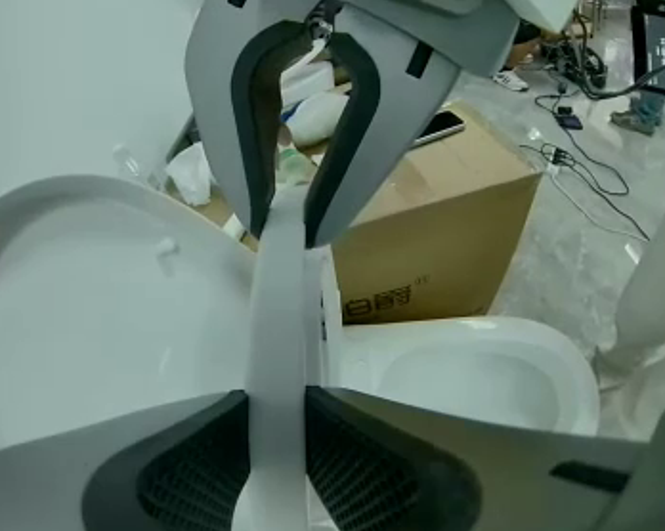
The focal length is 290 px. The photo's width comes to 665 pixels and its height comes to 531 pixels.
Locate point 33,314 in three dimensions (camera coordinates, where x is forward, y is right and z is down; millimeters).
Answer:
(143, -218, 41)

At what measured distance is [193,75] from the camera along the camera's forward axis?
8.9 centimetres

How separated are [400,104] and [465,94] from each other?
7.008ft

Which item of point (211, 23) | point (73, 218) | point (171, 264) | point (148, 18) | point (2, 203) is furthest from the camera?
point (148, 18)

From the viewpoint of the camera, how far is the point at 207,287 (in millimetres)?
340

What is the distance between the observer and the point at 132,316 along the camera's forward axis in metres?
0.23

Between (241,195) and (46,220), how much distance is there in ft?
0.65

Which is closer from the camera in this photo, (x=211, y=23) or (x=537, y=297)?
(x=211, y=23)

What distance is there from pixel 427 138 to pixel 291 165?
0.28 meters

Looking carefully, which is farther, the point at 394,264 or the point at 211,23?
the point at 394,264

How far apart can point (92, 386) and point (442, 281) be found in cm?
61.2

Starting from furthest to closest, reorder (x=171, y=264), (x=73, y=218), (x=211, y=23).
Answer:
(x=171, y=264), (x=73, y=218), (x=211, y=23)

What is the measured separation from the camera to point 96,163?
425mm

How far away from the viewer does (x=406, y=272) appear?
0.56 m

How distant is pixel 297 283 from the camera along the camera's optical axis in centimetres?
12.0

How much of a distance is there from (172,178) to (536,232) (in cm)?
129.4

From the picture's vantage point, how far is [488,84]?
5.686 ft

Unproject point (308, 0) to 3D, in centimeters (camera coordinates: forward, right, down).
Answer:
(7.8, -0.4, -9.2)

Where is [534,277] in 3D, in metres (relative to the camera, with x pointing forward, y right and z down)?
(0.991, 0.737, 0.051)

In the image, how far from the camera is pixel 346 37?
0.09m

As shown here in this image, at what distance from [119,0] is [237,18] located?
106.5cm

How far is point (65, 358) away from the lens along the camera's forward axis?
0.526 feet

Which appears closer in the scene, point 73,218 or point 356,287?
point 73,218
